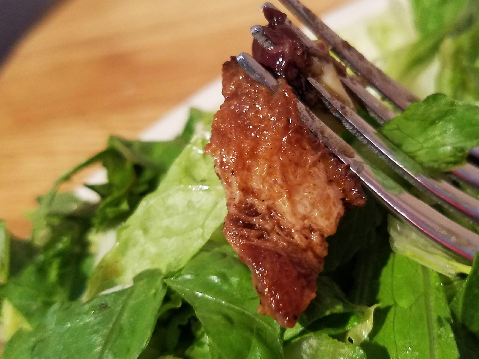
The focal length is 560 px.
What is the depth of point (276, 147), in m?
0.07
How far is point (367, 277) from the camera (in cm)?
8.5
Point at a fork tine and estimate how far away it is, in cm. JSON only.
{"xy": [462, 172], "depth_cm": 8.0}
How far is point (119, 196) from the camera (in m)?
0.11
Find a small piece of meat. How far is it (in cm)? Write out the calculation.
Position in the image: (277, 190)
Opposite edges: (234, 57), (293, 324)
Size in the image = √((293 - 234)² + (324 - 57)²) = 273 px
Physical size ≈ 3.3 cm
Distance = focal length × physical size / size in the image = 560 × 3.3 / 273 = 6.8 cm
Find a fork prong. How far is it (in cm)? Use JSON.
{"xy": [408, 200], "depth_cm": 7.3}
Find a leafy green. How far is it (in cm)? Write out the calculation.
Position in the image: (168, 220)
Opposite edges: (92, 296), (209, 125)
Size in the image = √((209 - 92)² + (296 - 125)²) = 207 px
Physical size ≈ 3.4 cm
Distance = focal length × physical size / size in the image = 560 × 3.4 / 207 = 9.2 cm
